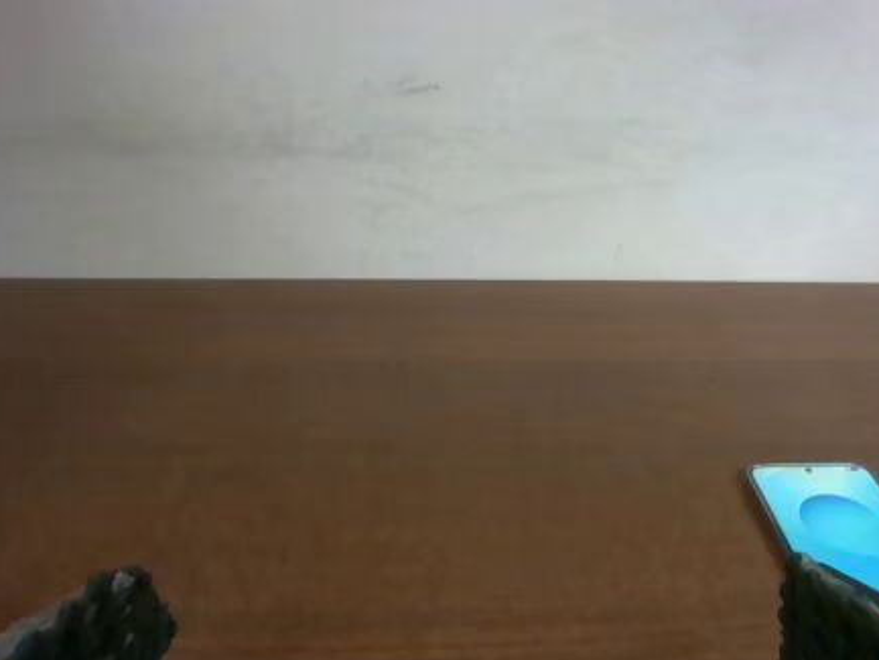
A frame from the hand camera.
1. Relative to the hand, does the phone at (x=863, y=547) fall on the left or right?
right
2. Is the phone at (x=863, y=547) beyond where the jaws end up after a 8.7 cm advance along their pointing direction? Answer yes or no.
yes
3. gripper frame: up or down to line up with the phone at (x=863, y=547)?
down
